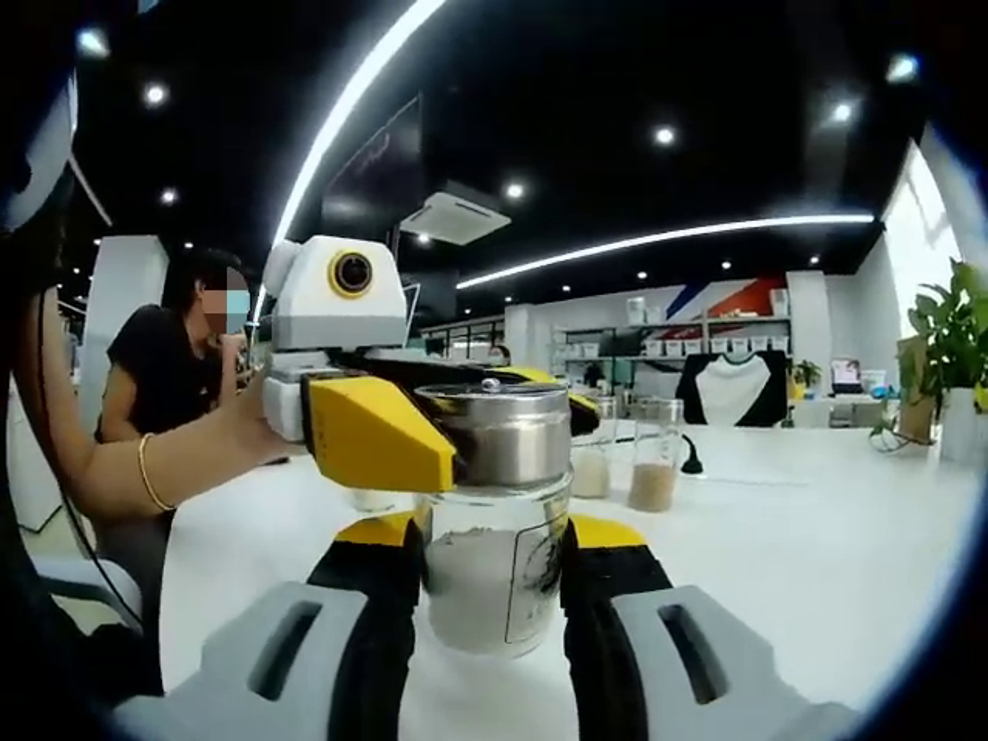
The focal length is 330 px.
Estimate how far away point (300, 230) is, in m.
3.576
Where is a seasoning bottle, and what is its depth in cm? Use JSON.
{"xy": [490, 578], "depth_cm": 7.6}
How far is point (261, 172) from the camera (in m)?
2.203
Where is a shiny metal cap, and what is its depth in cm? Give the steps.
Position in the image: (497, 437)
Edges: (491, 388), (495, 485)
Apparent size = √((495 − 491)² + (485 − 388)²) = 97 px
True size ≈ 2.3 cm
Depth = focal length × true size / apparent size = 330 × 2.3 / 97 = 7.8 cm
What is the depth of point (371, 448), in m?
0.065
